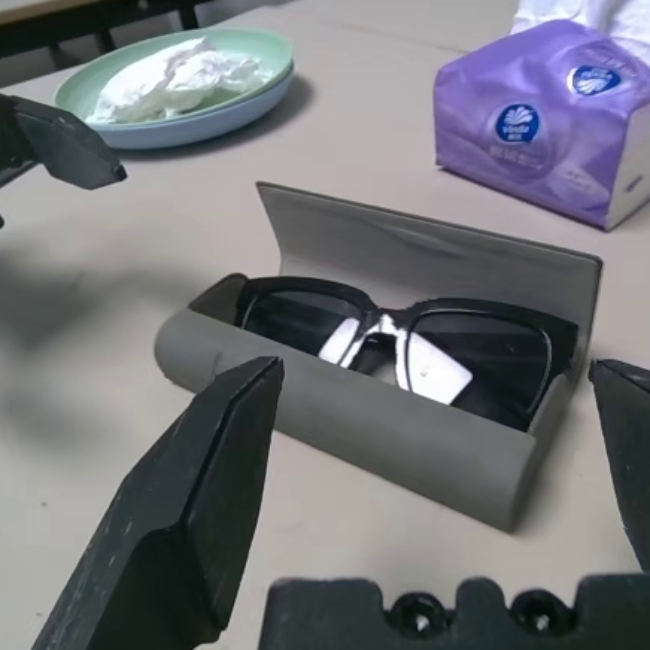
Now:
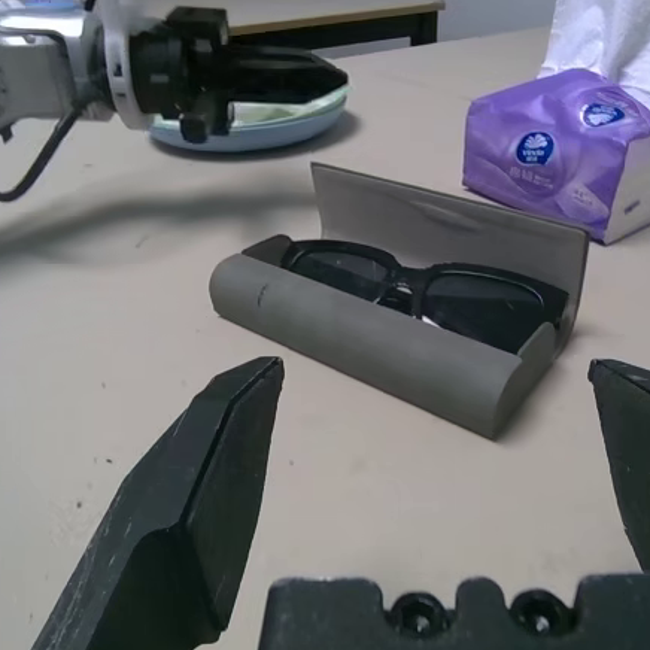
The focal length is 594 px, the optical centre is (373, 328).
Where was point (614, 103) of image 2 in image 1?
[607, 63]
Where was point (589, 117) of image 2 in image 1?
[579, 83]
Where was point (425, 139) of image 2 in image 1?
[388, 105]
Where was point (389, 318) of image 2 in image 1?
[371, 390]
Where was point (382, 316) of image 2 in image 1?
[362, 389]
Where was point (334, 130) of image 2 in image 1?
[285, 104]
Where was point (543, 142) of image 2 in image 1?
[527, 116]
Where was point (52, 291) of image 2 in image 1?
out of view
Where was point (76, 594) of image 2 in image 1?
on the gripper
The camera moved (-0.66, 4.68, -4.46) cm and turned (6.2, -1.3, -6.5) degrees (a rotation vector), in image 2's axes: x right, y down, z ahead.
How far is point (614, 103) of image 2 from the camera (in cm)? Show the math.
Match in image 1: (607, 63)
Lens distortion: small
Without the rotation = (607, 63) rotated by (-6.2, 1.3, 6.5) degrees = (638, 162)
Parallax in y = 162 - 103 = 59 px
Pixels from centre = 162 - 328 = -166 px
Depth = (focal length · move down - pixels from centre · move ahead) / parallax = (594 · 4.68 - (-166) · (-4.46)) / 59 = (2779.92 - 740.36) / 59 = 2039.56 / 59 = 34.6 cm
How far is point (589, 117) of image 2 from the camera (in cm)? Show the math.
Match in image 1: (579, 83)
Lens distortion: small
Without the rotation = (579, 83) rotated by (-6.2, 1.3, 6.5) degrees = (609, 178)
Parallax in y = 178 - 117 = 61 px
Pixels from centre = 178 - 328 = -150 px
Depth = (focal length · move down - pixels from centre · move ahead) / parallax = (594 · 4.68 - (-150) · (-4.46)) / 61 = (2779.92 - 669) / 61 = 2110.92 / 61 = 34.6 cm
